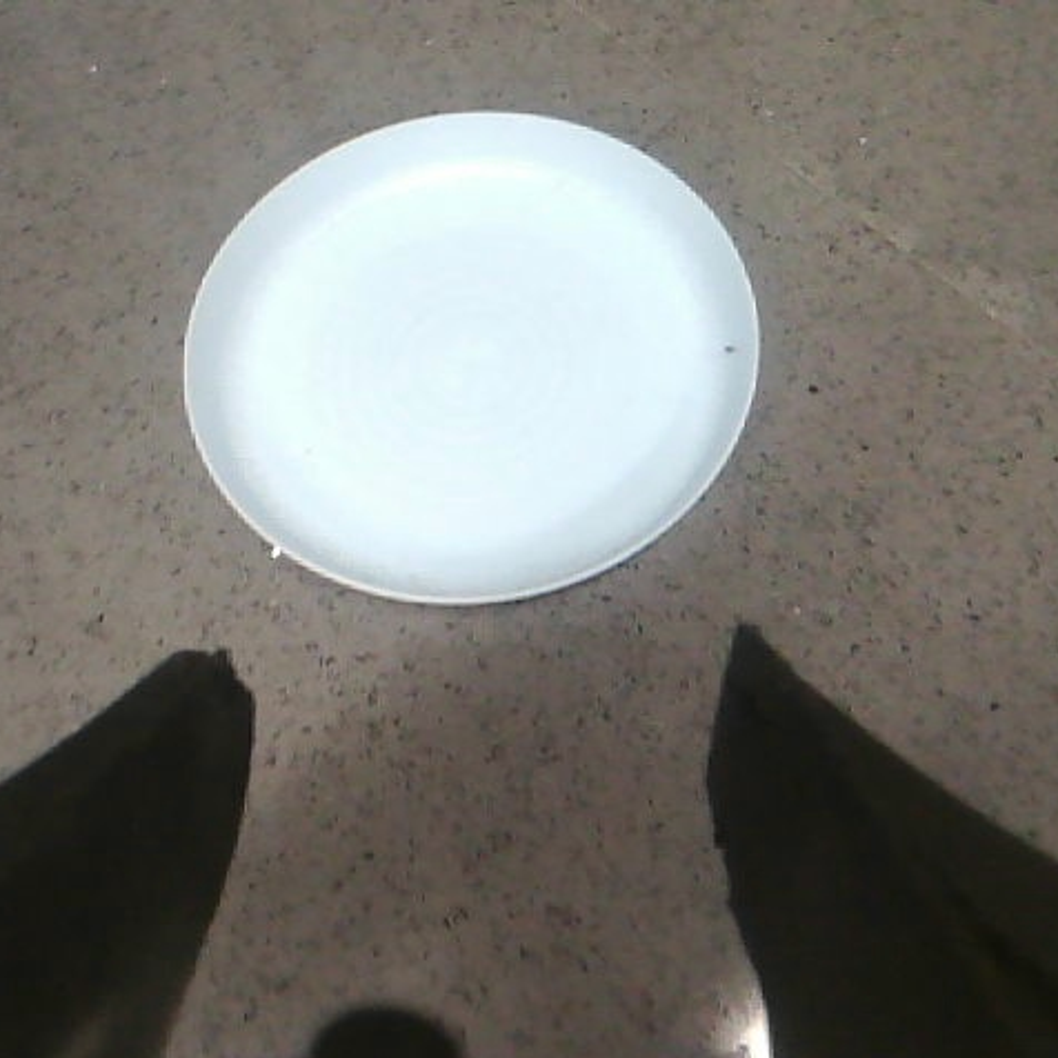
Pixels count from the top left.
range to the white plate @ [472, 343] (mm) = 364
the white plate @ [472, 343] - width (mm) = 182
